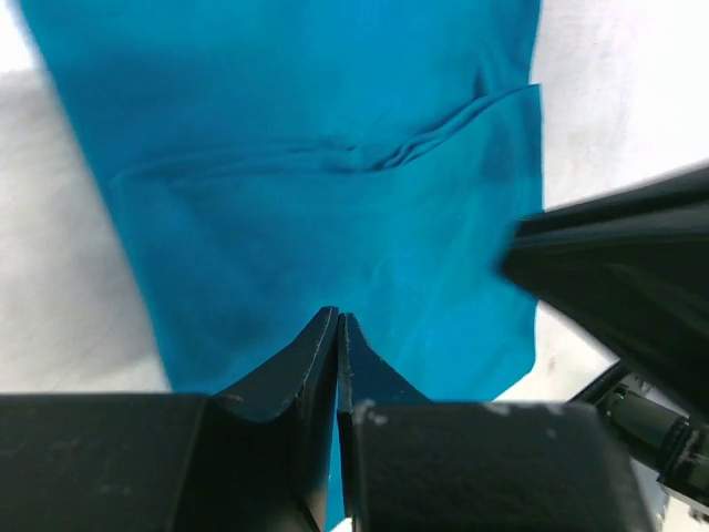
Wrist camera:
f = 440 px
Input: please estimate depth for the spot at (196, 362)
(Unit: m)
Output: 0.172 metres
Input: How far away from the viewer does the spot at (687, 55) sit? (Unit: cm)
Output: 35.3 centimetres
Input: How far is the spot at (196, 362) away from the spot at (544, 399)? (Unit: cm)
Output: 31.3 centimetres
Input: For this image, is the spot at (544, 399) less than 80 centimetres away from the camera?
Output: Yes
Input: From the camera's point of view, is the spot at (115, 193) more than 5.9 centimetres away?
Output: Yes
